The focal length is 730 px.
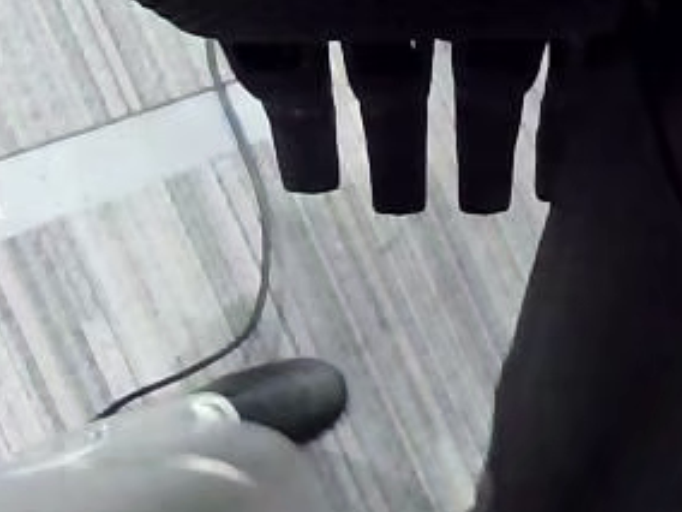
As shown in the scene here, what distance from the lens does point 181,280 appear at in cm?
68.7

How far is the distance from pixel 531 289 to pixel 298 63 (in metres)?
0.073

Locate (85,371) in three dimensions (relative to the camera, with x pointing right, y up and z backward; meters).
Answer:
(-0.208, -0.097, -0.675)

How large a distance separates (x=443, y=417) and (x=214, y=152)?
310 millimetres

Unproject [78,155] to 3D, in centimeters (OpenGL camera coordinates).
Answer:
(-21.5, 8.5, -68.4)

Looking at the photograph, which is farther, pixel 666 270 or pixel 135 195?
pixel 135 195

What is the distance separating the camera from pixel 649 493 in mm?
59

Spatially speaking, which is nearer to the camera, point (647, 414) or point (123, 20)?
point (647, 414)

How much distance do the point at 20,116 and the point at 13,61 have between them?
0.047 m

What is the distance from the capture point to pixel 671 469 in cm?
5.7

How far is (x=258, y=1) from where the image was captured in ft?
0.237

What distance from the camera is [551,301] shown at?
63 mm

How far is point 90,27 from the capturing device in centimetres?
69.4

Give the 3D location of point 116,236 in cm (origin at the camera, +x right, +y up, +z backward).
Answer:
(-18.5, 1.6, -68.2)

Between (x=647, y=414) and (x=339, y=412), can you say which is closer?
(x=647, y=414)

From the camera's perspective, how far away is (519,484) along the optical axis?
0.224 ft

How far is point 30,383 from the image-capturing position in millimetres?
671

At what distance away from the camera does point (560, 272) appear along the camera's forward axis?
61 millimetres

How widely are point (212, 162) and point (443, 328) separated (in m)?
0.255

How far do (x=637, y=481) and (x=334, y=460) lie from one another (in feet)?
1.847

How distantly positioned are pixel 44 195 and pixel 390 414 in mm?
341
